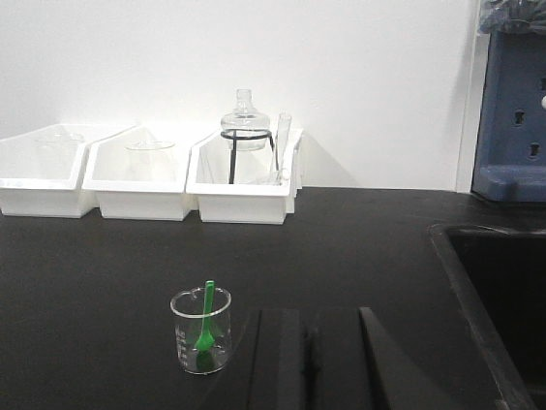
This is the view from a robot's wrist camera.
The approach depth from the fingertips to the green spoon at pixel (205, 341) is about 9 in.
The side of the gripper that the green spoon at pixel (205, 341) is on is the left.
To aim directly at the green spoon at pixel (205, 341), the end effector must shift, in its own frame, down.
